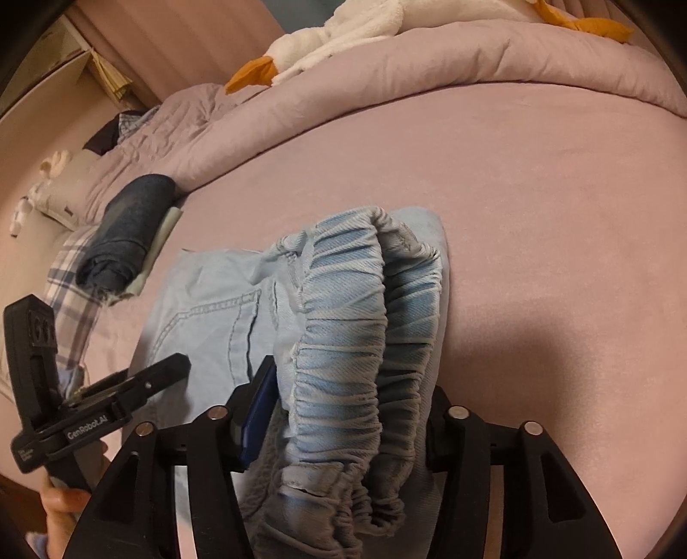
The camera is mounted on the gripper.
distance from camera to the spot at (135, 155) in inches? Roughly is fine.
21 in

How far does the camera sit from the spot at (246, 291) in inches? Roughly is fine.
6 in

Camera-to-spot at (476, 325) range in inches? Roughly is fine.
4 in

